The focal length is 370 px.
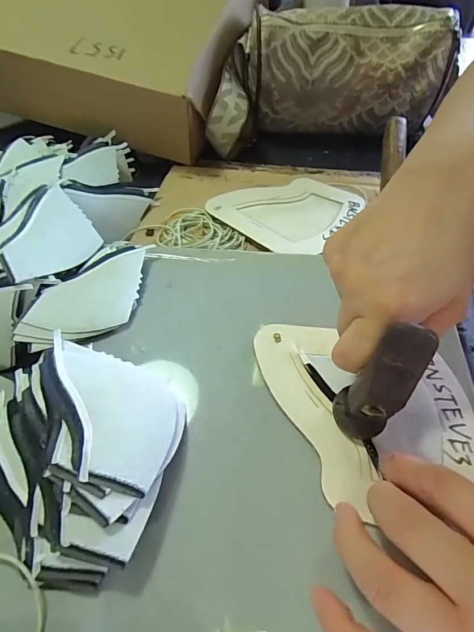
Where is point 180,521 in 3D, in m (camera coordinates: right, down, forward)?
(-0.029, 0.106, 0.204)

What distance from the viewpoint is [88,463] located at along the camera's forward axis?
0.624 feet

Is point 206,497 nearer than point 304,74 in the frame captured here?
Yes

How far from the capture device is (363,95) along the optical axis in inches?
16.38

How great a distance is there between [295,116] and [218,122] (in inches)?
4.78

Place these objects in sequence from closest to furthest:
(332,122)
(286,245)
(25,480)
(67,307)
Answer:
(25,480)
(67,307)
(286,245)
(332,122)

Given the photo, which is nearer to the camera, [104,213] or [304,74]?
[104,213]

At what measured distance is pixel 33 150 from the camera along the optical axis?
1.182ft

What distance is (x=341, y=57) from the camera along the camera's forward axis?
1.307 ft

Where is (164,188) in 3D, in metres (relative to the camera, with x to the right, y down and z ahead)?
(-0.078, -0.139, 0.400)

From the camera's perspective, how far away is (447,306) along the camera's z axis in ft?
0.623

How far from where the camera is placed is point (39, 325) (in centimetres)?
26.9

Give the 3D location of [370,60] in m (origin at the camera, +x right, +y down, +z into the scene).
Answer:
(0.151, -0.289, 0.400)

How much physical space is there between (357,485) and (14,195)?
345mm

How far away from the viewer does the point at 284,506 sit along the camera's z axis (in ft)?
0.682

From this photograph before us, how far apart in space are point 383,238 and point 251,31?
0.354m

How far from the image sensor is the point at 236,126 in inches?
15.46

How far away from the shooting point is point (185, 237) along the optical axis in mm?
353

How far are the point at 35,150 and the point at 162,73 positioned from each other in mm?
625

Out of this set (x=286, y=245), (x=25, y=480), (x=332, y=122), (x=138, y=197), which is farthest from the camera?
(x=332, y=122)

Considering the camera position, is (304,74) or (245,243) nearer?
(245,243)

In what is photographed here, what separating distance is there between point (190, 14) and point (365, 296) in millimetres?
732

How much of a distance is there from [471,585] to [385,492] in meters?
0.042
